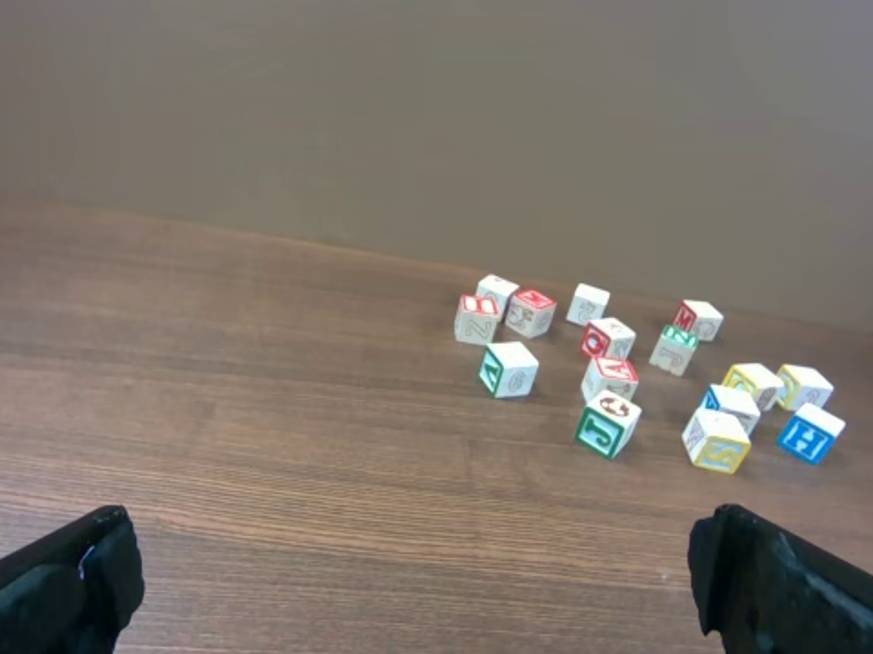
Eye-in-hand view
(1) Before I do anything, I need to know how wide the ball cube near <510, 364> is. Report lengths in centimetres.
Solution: Maybe 4.0 centimetres.
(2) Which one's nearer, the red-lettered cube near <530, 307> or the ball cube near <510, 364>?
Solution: The ball cube.
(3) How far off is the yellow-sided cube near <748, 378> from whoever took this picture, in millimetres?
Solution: About 469 millimetres from the camera.
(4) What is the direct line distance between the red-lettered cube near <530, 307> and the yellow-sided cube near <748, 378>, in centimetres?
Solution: Around 18.2 centimetres.
